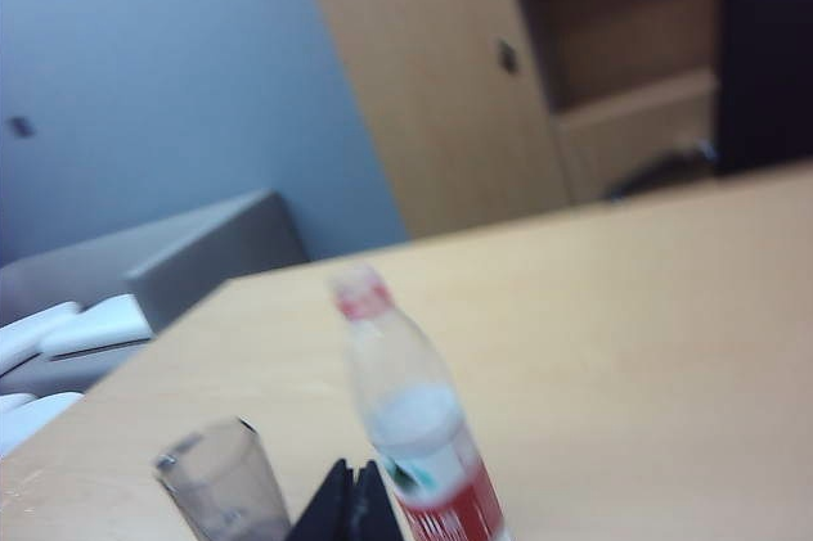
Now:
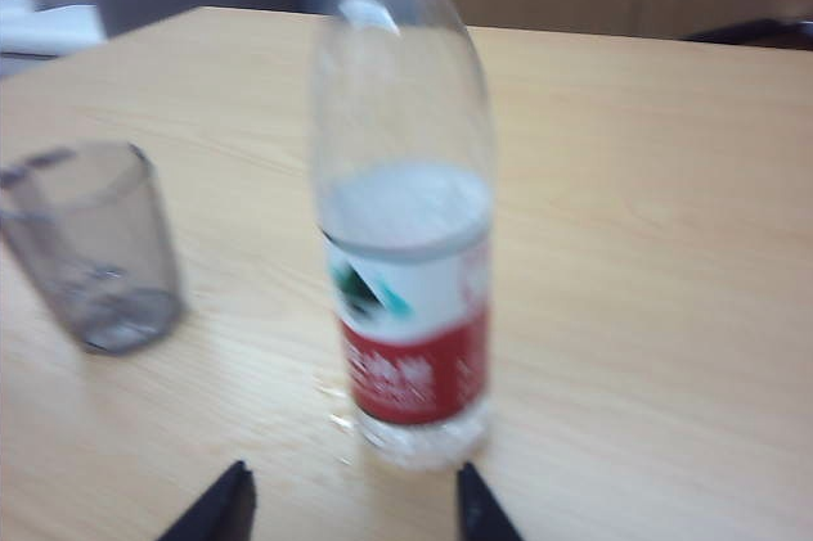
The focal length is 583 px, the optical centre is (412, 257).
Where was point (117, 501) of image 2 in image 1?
out of view
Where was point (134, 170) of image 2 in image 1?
[247, 436]
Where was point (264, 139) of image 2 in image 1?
[310, 381]
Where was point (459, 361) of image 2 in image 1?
[476, 507]
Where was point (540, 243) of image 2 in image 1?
[527, 408]
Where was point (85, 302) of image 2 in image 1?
[229, 539]
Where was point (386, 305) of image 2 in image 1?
[420, 482]
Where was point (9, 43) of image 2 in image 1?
[62, 345]
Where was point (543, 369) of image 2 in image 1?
[545, 501]
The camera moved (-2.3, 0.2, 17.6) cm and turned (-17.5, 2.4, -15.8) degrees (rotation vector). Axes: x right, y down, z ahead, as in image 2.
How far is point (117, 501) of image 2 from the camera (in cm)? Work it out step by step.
Match in image 1: out of view, so can't triangulate
Depth ≈ 26.5 cm
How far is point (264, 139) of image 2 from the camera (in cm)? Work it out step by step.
Match in image 1: (310, 381)
Lens distortion: small
With the camera's turn undone = (310, 381) rotated by (17.5, -2.4, 15.8) degrees = (280, 168)
Parallax in y = 168 - 139 = 29 px
Pixels from centre = 168 - 257 = -89 px
Depth = (focal length * move down - pixels from centre * move ahead) / parallax = (583 * 0.2 - (-89) * 17.6) / 29 = (116.6 - (-1566.4)) / 29 = 1683 / 29 = 58.0 cm
